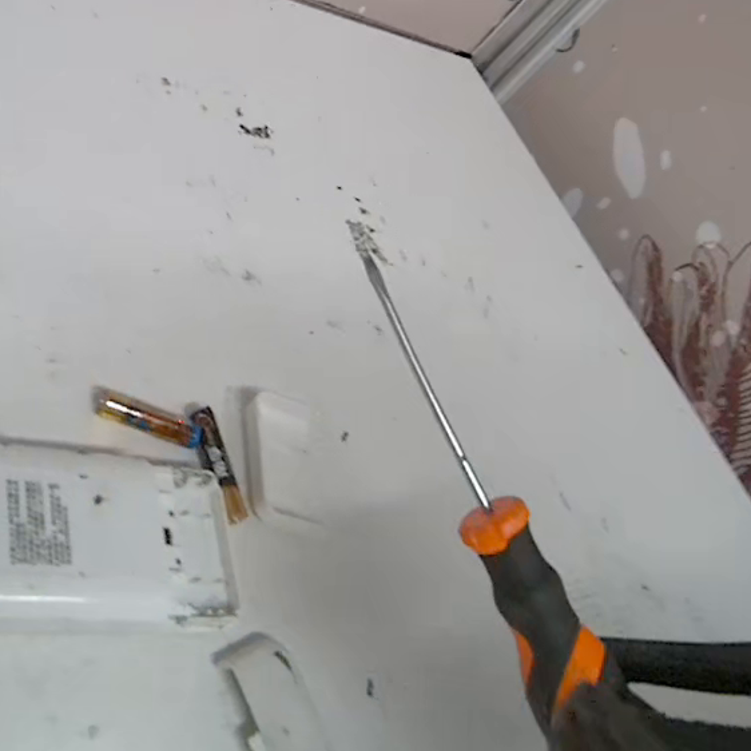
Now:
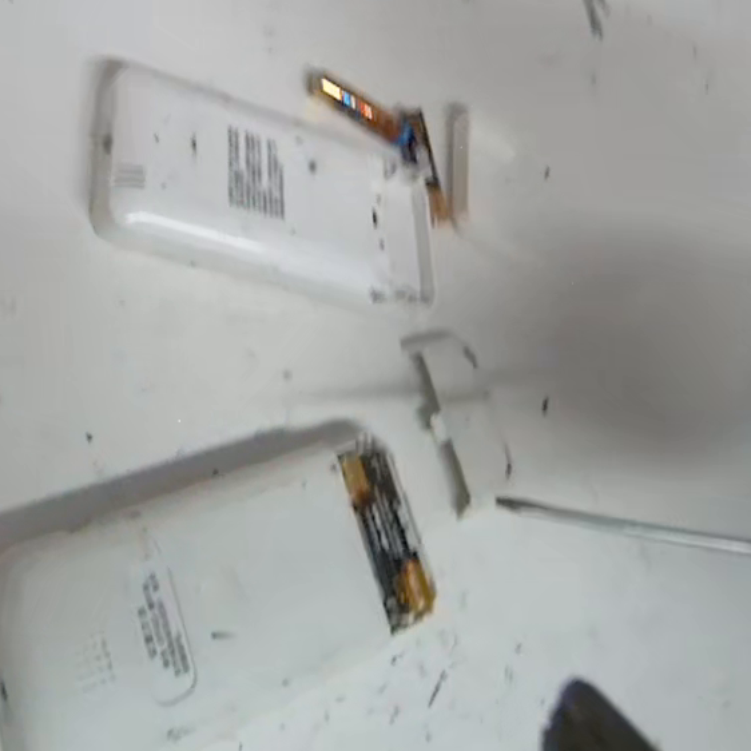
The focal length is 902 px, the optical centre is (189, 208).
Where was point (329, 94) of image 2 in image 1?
[115, 410]
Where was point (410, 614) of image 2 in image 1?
out of view
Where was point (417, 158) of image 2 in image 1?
[210, 457]
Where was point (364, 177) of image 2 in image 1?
[153, 496]
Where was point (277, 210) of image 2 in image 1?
[63, 556]
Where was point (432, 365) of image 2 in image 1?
[244, 680]
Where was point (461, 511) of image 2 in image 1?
out of view
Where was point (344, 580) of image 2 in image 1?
out of view
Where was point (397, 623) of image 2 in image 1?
out of view
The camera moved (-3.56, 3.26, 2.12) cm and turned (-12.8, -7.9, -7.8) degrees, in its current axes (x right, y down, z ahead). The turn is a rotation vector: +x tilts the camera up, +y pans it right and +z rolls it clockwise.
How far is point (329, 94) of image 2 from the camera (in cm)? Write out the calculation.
Same point in image 1: (115, 410)
Lens distortion: small, but non-square pixels can throw off triangulation
Estimated depth ≈ 33.1 cm
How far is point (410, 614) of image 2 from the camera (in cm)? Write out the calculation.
Same point in image 1: out of view, so can't triangulate
Estimated depth ≈ 25.7 cm
